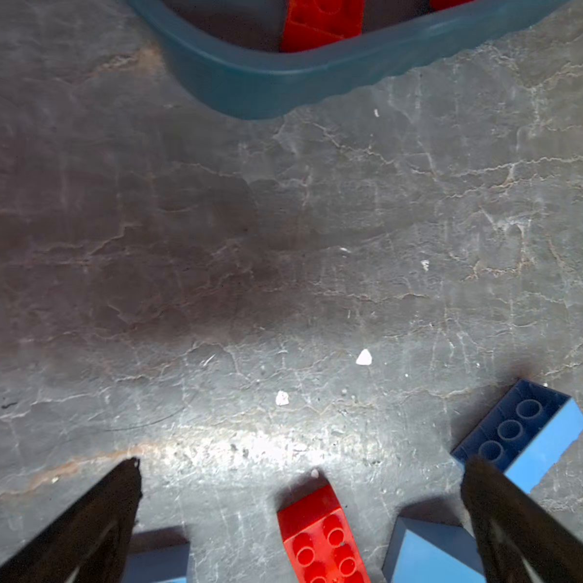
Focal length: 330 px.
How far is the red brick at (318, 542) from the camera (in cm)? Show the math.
Actual span ≈ 3.2 cm
Edges: (287, 554), (350, 530)
Span in the image = √((350 − 287)² + (554 − 530)²) = 67 px
Distance = focal length × actual span / span in the image = 330 × 3.2 / 67 = 15.8 cm
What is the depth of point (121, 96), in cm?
14.4
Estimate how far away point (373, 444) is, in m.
0.183
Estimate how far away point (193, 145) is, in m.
0.152
